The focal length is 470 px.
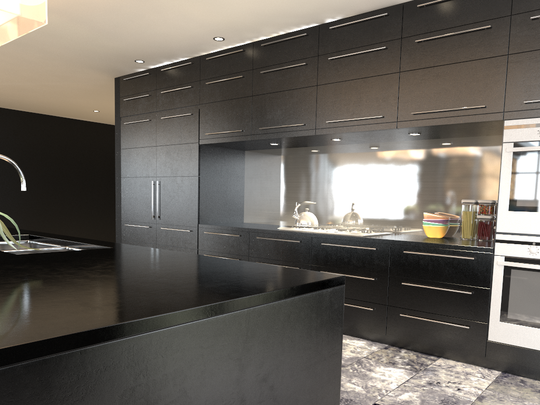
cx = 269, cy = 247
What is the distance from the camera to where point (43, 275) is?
4.57ft

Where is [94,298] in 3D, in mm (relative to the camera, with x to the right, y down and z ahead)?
(-414, 121, 1099)

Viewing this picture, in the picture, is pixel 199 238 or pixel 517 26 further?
pixel 199 238

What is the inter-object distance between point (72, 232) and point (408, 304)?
7446 mm

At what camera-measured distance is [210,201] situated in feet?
16.2

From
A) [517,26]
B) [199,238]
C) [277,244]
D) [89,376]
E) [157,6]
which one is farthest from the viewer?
[199,238]

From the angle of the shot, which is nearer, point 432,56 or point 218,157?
point 432,56

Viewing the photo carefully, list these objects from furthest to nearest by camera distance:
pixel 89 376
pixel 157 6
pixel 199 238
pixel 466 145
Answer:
pixel 199 238 → pixel 466 145 → pixel 157 6 → pixel 89 376

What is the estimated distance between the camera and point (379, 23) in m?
3.43

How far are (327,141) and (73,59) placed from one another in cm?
290

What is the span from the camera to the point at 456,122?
3.13 meters

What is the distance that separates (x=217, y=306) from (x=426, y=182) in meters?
3.31

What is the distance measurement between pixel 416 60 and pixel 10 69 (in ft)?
15.3

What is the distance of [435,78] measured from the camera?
320cm

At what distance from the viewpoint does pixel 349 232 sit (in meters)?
3.87

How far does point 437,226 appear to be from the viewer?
374 centimetres

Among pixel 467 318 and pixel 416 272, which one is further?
pixel 416 272

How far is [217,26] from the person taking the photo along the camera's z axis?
12.7ft

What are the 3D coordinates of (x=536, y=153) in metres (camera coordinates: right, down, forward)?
(1.63, -0.57, 2.84)

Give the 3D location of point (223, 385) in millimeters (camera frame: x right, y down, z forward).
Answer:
(-113, 336, 1127)

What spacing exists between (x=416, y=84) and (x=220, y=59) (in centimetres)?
204

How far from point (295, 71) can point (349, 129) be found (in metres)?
0.76

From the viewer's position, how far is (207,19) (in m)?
3.74
